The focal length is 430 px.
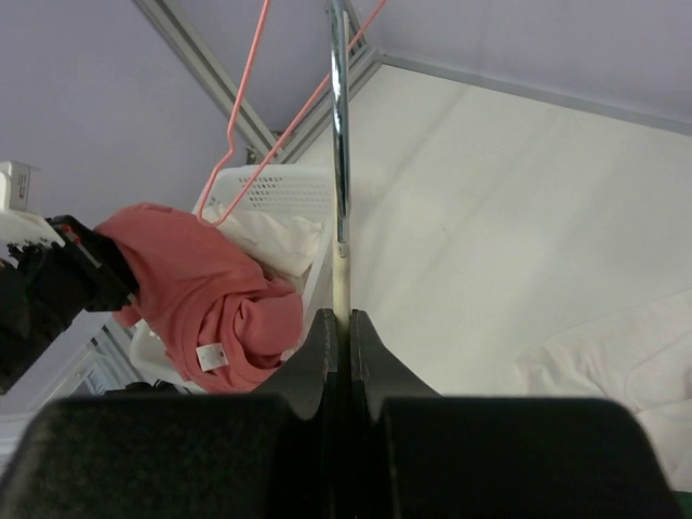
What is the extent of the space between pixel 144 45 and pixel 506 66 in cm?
56.7

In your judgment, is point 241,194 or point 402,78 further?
point 402,78

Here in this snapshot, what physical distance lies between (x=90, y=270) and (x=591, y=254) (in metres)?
0.57

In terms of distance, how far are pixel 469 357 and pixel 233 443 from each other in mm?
537

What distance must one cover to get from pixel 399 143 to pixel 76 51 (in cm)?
49.2

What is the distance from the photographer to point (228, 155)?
2.445ft

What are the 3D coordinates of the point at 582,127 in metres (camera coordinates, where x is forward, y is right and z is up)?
(0.634, 0.350, 0.207)

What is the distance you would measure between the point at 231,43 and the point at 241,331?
1.691 ft

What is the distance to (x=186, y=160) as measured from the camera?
2.419 ft

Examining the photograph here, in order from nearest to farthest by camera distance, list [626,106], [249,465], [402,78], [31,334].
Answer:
[249,465]
[31,334]
[626,106]
[402,78]

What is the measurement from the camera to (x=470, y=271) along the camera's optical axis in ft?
1.93

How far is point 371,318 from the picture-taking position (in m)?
0.61

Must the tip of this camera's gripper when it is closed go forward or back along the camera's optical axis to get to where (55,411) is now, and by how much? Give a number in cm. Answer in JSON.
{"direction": "back", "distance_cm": 11.6}

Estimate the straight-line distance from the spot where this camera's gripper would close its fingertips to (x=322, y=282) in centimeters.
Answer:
44.6

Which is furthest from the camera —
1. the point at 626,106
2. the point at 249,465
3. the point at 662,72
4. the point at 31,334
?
the point at 626,106

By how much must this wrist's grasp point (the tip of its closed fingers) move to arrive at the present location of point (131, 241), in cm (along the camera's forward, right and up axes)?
(26.7, -21.5, 4.2)

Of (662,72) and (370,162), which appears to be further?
(370,162)

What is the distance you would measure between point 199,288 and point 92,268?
4.41 inches

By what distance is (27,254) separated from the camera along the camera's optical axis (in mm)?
350

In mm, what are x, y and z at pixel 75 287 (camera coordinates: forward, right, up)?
(363, -238, -20)

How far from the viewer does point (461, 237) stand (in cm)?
61.8

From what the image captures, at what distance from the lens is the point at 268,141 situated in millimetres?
757

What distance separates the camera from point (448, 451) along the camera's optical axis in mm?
31

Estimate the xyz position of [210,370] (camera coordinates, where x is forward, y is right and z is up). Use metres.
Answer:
(0.477, -0.158, -0.120)

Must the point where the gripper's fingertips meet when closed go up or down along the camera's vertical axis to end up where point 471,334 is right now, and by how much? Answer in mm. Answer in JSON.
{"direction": "down", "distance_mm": 72}

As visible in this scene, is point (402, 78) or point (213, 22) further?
point (402, 78)

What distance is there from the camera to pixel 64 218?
37.0 centimetres
